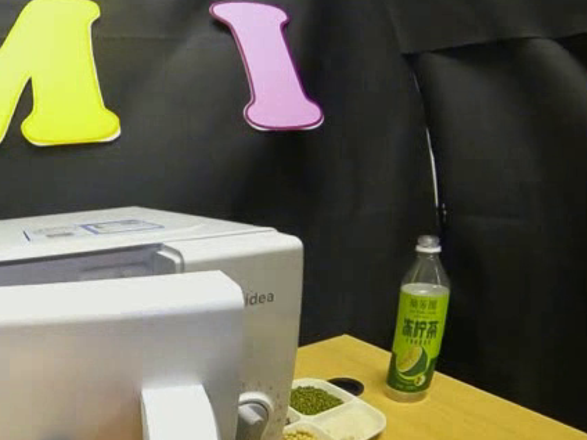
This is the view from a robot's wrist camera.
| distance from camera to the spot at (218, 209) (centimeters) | 66.2 |
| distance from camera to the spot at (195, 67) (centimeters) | 65.6 |
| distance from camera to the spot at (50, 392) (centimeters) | 10.9 |
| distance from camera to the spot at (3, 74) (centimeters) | 47.6 |
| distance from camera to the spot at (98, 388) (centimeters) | 11.8 |
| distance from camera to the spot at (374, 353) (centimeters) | 61.4 |
